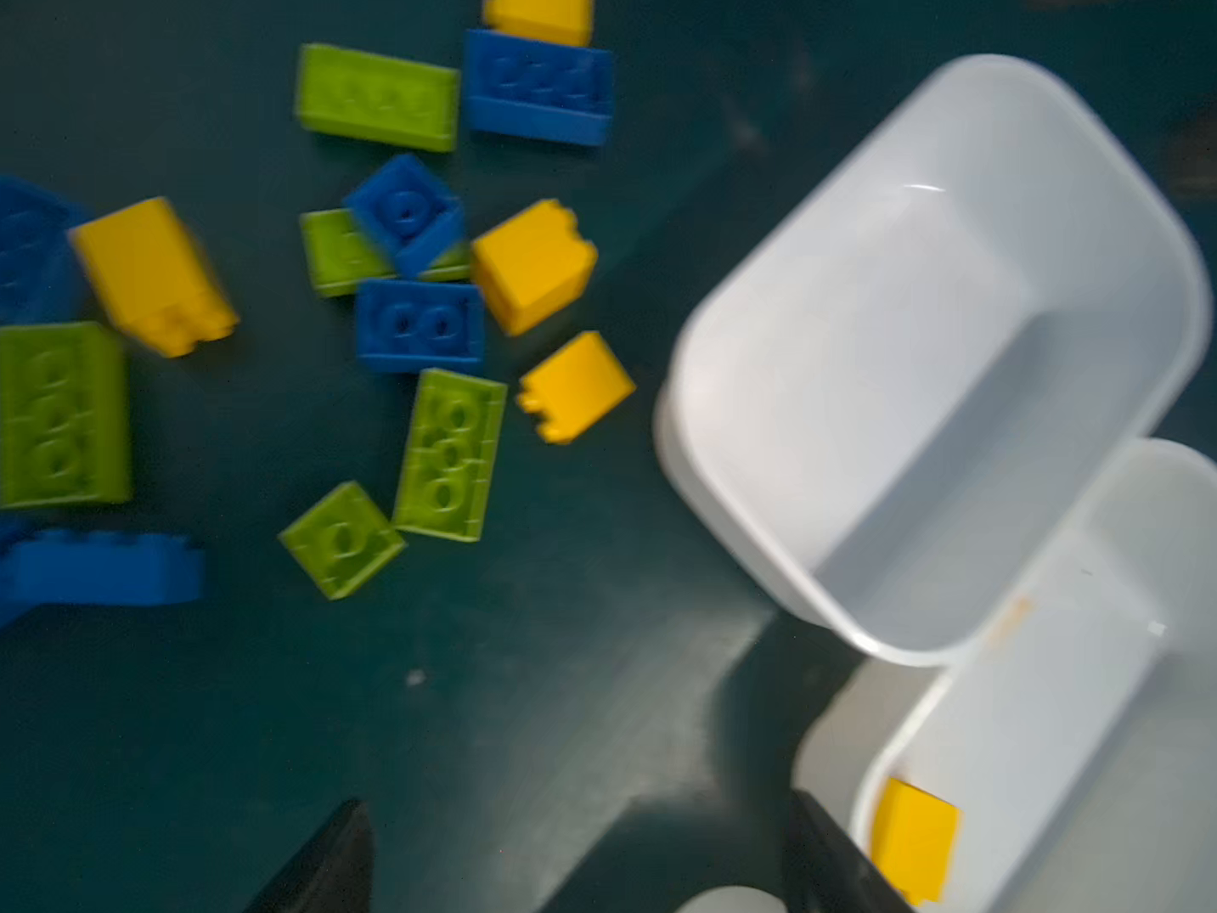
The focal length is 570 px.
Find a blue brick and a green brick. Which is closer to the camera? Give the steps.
Blue brick: at (537, 87), depth ≈ 25.9 cm
Green brick: at (55, 363), depth ≈ 21.7 cm
Compare the depths: 21.7 < 25.9
Answer: green brick
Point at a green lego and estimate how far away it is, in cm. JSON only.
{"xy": [339, 540], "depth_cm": 22.7}
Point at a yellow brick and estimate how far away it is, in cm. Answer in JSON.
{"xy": [163, 300], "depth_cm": 21.3}
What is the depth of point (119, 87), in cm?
24.6
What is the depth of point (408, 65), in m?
0.25
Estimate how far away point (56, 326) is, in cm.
21.6
